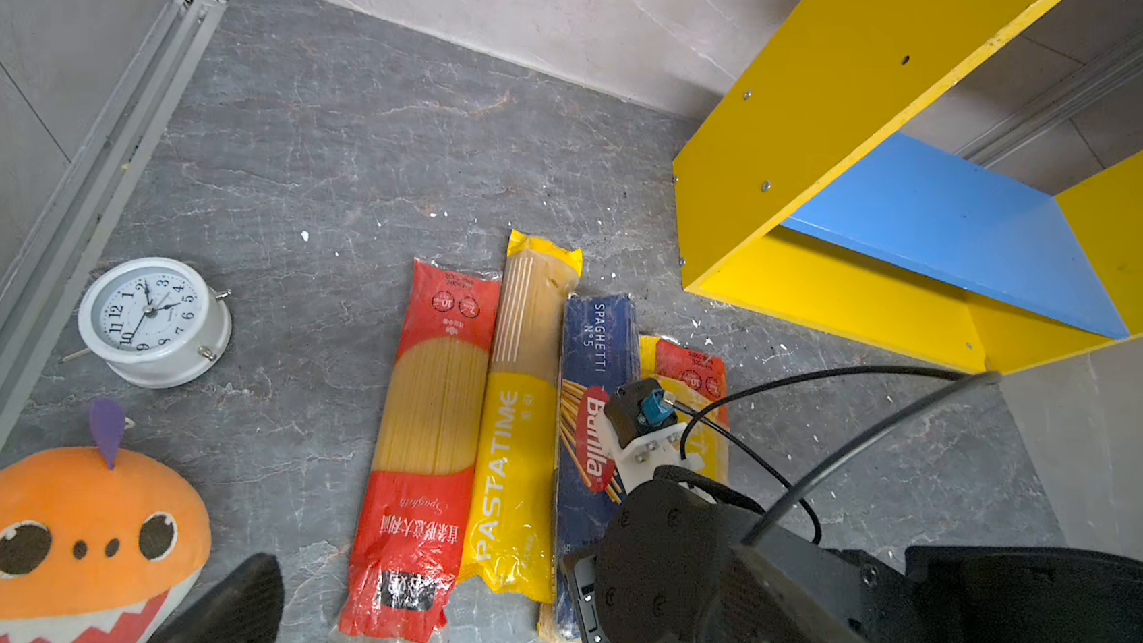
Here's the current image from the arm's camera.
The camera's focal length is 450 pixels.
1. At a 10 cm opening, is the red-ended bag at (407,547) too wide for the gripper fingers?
No.
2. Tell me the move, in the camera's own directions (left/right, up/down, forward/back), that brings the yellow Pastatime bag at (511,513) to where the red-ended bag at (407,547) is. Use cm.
Left by 7.5 cm, down by 0.8 cm, back by 3.8 cm.
